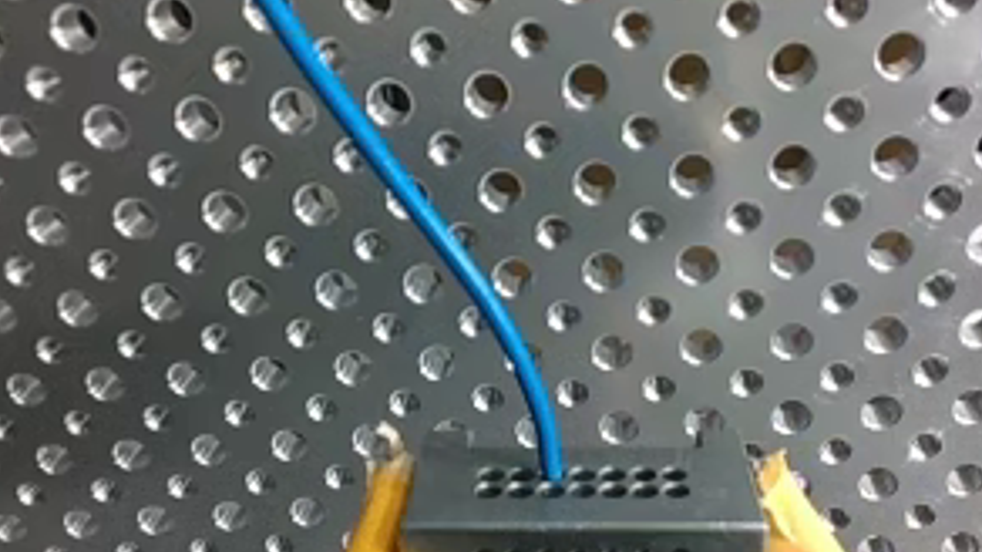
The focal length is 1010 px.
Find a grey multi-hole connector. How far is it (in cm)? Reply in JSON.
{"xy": [627, 536], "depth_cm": 12.2}
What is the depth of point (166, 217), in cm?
22.0
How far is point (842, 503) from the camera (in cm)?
24.6
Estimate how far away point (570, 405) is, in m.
0.237
